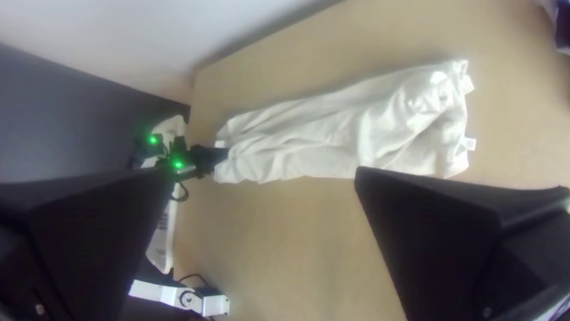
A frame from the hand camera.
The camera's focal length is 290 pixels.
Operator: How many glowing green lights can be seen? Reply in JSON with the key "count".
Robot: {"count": 2}
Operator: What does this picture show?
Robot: It shows a view from a robot's gripper of a crumpled white cloth on a tan surface, with a device with green lights beside it.
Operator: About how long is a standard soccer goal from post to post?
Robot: A standard soccer goal is 7.32 metres (8 yards) wide between the posts.
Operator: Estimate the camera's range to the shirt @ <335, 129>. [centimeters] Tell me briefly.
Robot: Roughly 46.3 cm from the viewpoint.
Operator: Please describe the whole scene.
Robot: A white piece of cloth, which looks like a folded or bunched garment, lies on a tan surface. The dark fingers of a gripper reach in from the bottom edge, and another device with green lights is at the left by the end of the cloth. A pale surface and a dark area fill the upper left.
